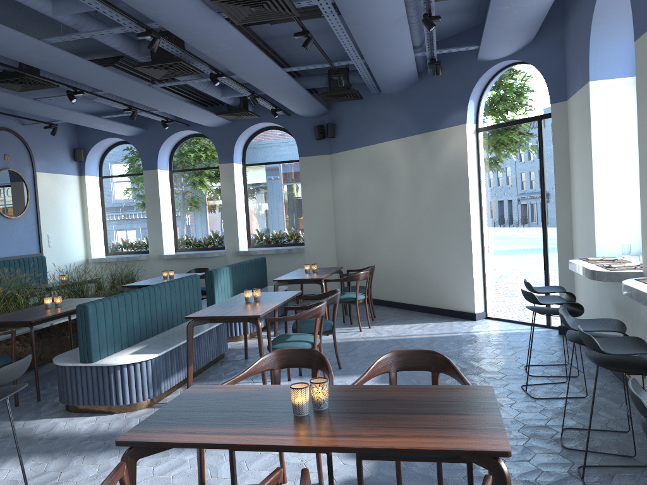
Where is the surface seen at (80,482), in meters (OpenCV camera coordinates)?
(-1.51, 1.49, 3.48)

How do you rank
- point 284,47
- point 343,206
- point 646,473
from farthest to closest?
1. point 343,206
2. point 284,47
3. point 646,473

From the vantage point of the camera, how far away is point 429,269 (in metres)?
8.36

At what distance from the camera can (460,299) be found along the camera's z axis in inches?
310

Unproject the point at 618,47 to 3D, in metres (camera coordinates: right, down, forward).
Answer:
(2.75, -1.82, 5.23)

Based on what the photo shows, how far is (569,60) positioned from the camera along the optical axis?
607 cm

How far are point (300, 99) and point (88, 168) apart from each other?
5.29 m

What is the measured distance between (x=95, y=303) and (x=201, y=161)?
699 cm

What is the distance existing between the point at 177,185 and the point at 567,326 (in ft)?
30.8

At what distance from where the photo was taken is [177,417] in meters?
2.34

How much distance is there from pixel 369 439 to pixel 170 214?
10.1 metres

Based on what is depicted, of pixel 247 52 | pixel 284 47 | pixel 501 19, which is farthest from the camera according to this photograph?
pixel 284 47

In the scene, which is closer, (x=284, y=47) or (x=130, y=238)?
(x=284, y=47)

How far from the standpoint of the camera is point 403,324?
25.2 feet

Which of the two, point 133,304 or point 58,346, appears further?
point 58,346

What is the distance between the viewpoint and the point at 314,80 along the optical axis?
8.70 metres

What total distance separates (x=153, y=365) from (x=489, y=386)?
327 cm

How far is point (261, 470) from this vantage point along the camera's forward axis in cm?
349

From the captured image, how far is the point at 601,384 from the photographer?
15.5 ft

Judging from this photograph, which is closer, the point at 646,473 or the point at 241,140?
the point at 646,473

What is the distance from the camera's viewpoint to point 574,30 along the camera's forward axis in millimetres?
5785

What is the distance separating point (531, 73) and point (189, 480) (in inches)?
236

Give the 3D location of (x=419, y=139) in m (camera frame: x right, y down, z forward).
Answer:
(1.42, -1.53, 8.33)
